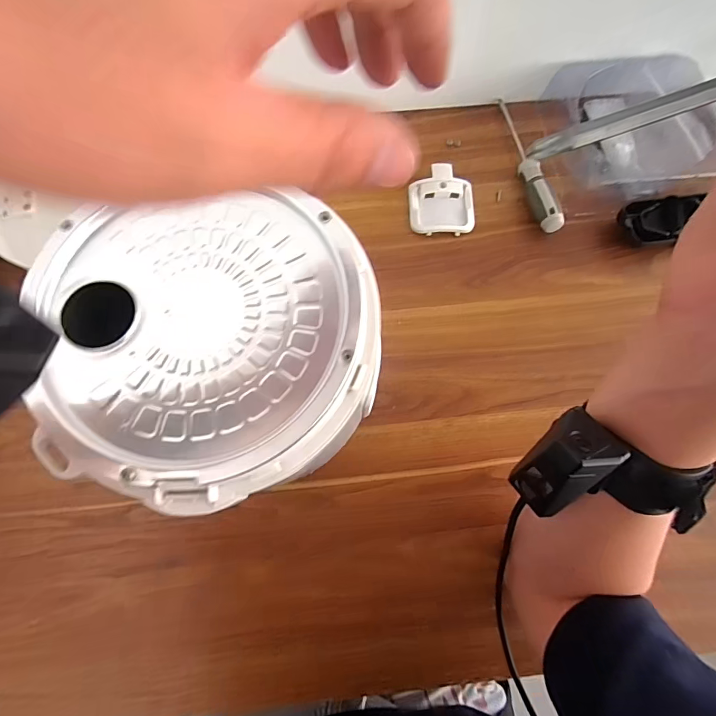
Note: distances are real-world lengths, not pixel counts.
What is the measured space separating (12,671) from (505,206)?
25.54 inches

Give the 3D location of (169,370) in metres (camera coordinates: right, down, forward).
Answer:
(-0.102, 0.007, 0.218)

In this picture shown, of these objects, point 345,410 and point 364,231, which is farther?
point 364,231

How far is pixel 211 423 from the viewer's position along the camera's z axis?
21.2 cm

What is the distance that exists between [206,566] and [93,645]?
4.43 inches

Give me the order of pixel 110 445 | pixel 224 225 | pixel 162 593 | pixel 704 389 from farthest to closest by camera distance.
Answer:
pixel 162 593, pixel 224 225, pixel 110 445, pixel 704 389

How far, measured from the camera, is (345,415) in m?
0.223

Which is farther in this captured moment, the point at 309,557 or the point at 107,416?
the point at 309,557

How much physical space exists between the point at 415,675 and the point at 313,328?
1.101ft

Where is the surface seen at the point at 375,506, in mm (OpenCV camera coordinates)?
(16, 139, 377)

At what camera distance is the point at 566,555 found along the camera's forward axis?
0.264 metres

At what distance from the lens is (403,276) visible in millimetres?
437

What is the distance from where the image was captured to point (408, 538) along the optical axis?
372 mm

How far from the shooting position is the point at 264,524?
1.213 ft

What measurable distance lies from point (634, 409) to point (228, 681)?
0.383 m

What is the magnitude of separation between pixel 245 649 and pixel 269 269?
1.075ft

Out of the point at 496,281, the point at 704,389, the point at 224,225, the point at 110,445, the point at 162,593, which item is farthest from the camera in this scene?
the point at 496,281

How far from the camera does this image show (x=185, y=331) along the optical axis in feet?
0.737

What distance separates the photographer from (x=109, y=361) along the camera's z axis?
221mm

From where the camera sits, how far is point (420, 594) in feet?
1.199

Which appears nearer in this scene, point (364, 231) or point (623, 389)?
point (623, 389)

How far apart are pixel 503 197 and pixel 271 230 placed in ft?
1.104

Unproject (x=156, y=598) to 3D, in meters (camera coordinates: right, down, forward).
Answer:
(-0.176, 0.211, 0.353)
